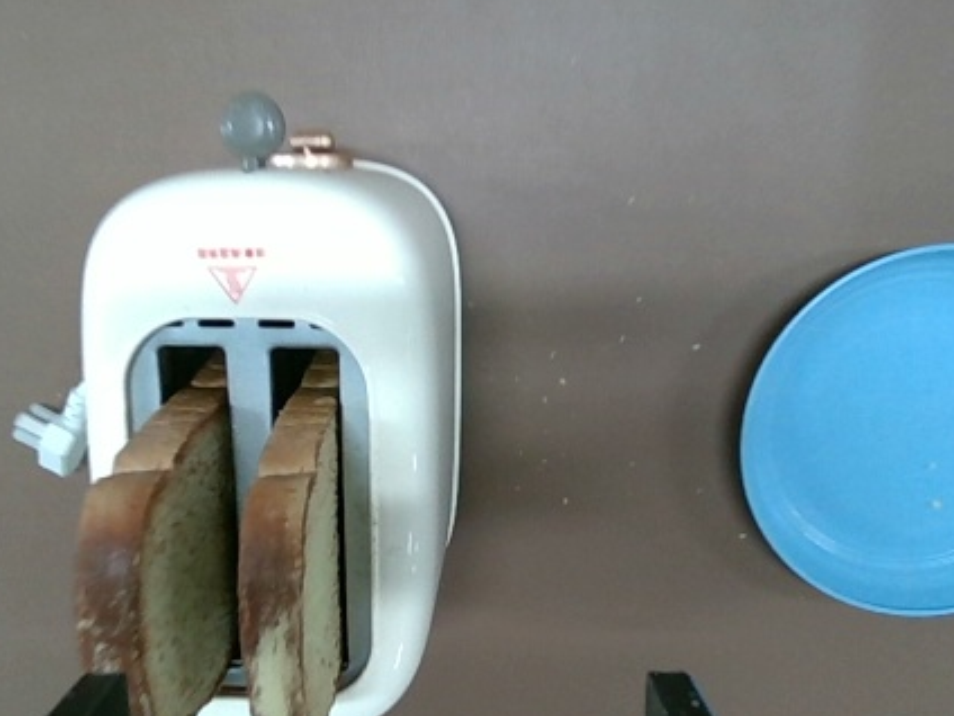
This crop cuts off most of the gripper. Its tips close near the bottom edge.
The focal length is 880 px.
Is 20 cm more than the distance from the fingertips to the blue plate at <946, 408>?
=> no
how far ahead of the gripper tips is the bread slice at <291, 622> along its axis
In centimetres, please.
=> 8.7 cm
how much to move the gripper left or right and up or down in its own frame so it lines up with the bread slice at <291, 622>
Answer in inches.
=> 1.4 in to the left; 0.8 in down
